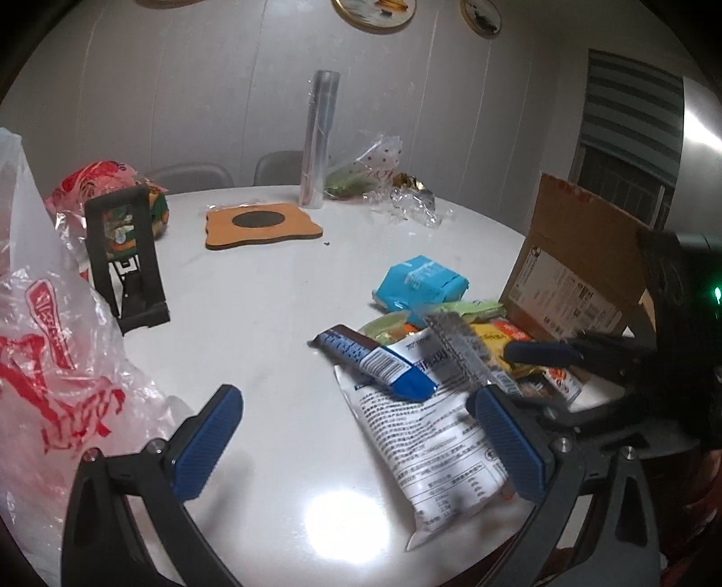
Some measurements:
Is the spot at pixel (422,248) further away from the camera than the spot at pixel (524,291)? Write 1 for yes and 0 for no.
1

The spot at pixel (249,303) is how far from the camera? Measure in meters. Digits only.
0.269

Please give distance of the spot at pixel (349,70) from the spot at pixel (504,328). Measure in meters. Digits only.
1.220

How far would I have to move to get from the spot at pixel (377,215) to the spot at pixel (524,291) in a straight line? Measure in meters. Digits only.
0.373

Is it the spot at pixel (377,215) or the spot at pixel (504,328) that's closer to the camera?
spot at pixel (504,328)

